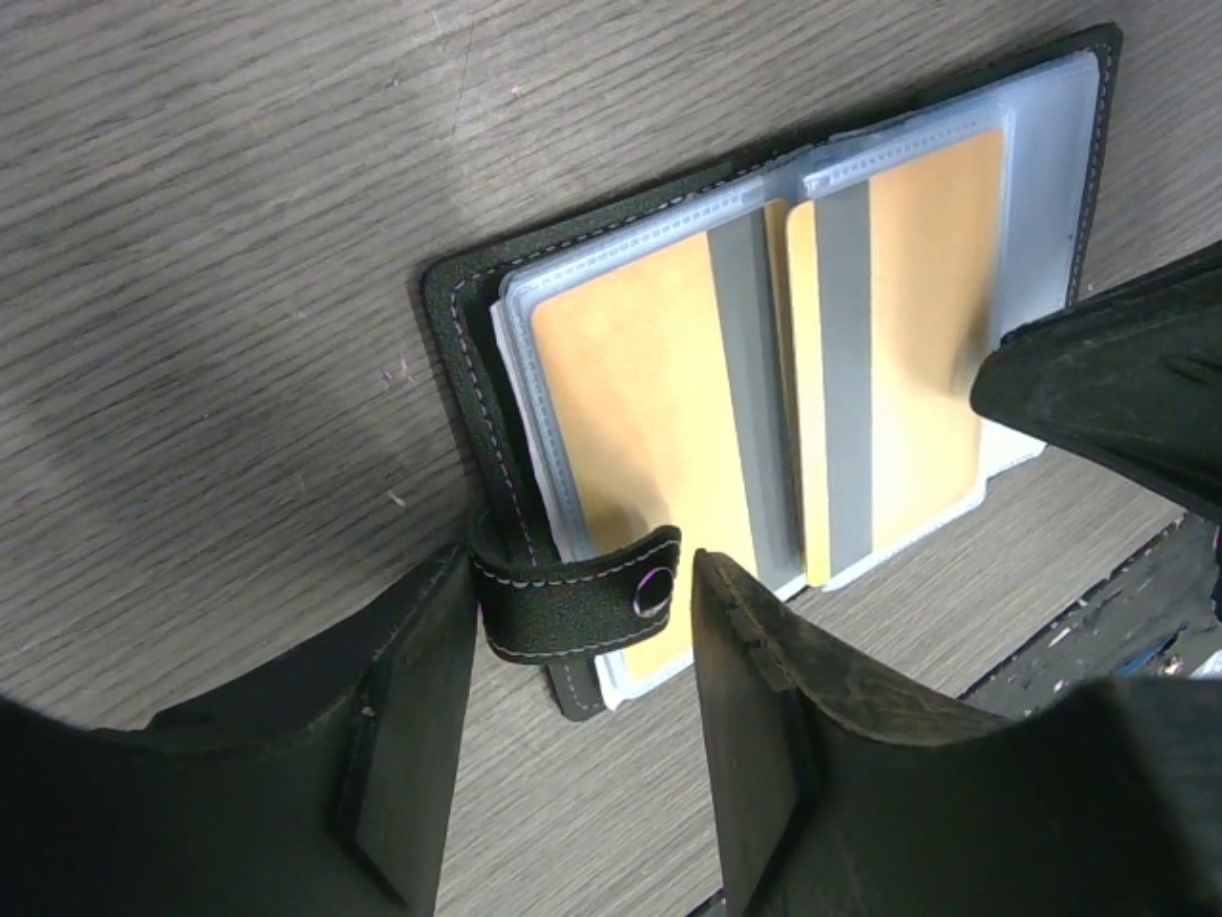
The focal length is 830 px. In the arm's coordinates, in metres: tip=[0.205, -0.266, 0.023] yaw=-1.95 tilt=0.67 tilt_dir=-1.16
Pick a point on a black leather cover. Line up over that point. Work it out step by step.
Black leather cover: pixel (590, 616)
Going straight down, the gripper lands at: (575, 561)
Error right in the picture ~ -0.003 m
Error up in the picture ~ -0.004 m
Picture right, in the arm's axes = (cos(yaw), sin(yaw)) = (cos(-1.95), sin(-1.95)) = (-0.370, -0.929)
Picture up, in the arm's axes = (-sin(yaw), cos(yaw)) = (0.929, -0.370)
Move = error right * picture right + error up * picture up = -0.003 * (-0.370, -0.929) + (-0.004) * (0.929, -0.370) = (-0.003, 0.004) m
Target = tip + move = (0.205, -0.266) + (-0.003, 0.004) = (0.202, -0.262) m
Distance to move = sqrt((-0.003)**2 + 0.004**2) = 0.005 m
Lined up to begin with (within 0.02 m)? 0.005 < 0.02, so yes
